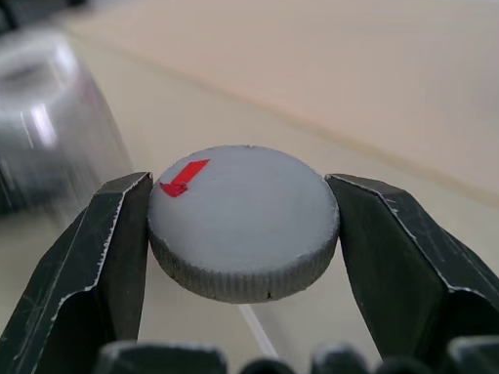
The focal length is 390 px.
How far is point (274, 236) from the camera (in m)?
0.084
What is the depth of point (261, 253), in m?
0.081
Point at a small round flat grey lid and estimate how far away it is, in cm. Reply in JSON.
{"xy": [243, 219], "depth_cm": 8.9}
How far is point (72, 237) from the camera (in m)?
0.066
